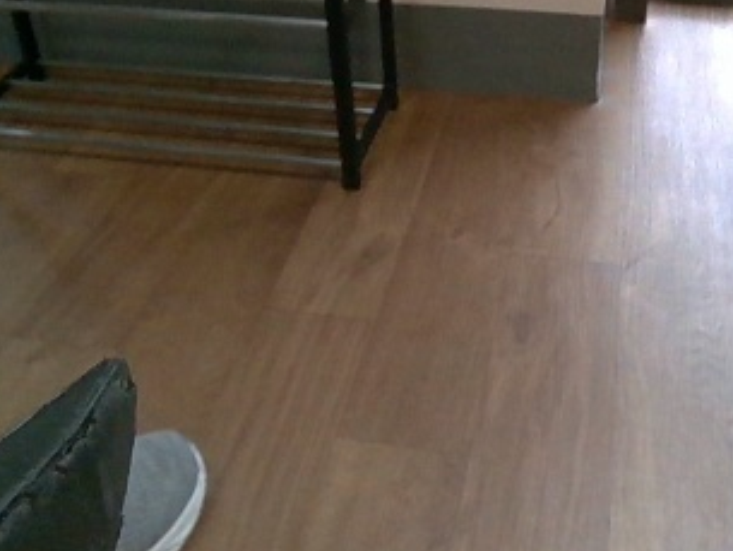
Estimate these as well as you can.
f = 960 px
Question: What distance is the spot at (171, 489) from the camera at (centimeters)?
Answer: 73

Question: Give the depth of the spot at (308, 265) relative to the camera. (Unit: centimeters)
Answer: 95

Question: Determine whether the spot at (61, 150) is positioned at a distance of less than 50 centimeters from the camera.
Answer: no

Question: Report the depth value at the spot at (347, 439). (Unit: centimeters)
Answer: 77

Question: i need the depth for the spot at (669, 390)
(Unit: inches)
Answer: 31

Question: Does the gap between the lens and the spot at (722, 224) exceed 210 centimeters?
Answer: no

